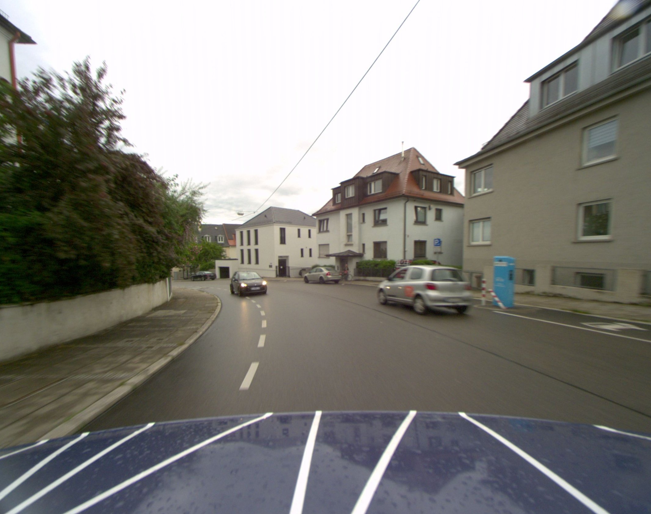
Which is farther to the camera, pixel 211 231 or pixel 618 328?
pixel 211 231

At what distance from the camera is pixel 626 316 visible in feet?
26.9

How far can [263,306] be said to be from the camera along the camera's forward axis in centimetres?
1229

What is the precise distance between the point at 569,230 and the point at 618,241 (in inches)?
69.7

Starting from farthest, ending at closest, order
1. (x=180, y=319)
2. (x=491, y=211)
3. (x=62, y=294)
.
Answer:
(x=491, y=211)
(x=180, y=319)
(x=62, y=294)

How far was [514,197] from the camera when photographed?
14.8 m

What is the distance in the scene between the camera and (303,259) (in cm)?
4250

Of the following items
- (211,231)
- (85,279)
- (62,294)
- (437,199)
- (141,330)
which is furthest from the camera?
(211,231)

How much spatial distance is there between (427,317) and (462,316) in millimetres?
1279

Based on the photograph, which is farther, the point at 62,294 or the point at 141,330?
the point at 141,330

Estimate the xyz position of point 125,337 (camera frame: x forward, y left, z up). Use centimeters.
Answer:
(668, 495, -200)

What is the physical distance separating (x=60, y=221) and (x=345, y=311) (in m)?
7.70

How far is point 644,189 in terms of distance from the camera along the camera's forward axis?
9865 mm

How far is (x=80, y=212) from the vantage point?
4.75m

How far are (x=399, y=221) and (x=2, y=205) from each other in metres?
22.6

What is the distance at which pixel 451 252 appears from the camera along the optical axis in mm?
27564

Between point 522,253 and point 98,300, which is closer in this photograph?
point 98,300

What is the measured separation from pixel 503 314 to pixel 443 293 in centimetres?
340

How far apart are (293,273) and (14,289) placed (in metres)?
36.5

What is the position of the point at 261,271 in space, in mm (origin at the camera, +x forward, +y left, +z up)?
(41328, 9642, -2156)

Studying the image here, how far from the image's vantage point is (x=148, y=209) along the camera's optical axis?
699 cm

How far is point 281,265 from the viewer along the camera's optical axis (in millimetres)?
38216

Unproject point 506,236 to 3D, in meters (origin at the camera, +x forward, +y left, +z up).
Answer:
(15.25, -9.67, 1.08)
